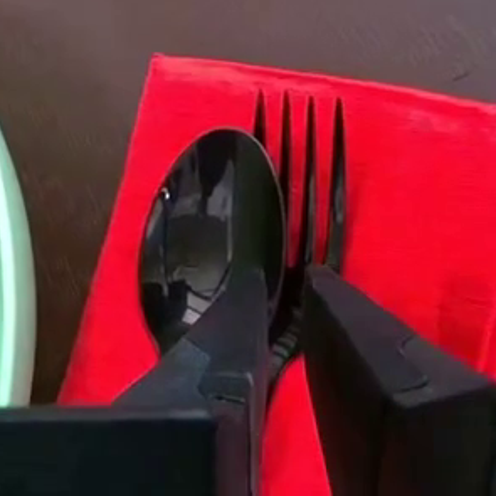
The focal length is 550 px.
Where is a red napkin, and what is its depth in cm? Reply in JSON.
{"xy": [463, 168], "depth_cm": 12.5}
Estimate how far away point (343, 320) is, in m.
0.078
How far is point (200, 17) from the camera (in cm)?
17.1
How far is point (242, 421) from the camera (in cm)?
5.1
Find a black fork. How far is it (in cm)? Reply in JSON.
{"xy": [283, 321], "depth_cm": 13.0}
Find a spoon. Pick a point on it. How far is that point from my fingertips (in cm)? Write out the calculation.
Where the fingertips would meet: at (279, 287), depth ≈ 10.9 cm
Spoon: at (216, 219), depth ≈ 13.3 cm
Forward = object depth - fingertip depth = 13.3 - 10.9 = 2.4 cm
Right of the fingertips ≈ -1.3 cm
Down from the fingertips ≈ -1.2 cm
Straight-line distance = sqrt(forward^2 + right^2 + down^2) = sqrt(2.4^2 + (-1.3)^2 + (-1.2)^2) = 3.0 cm
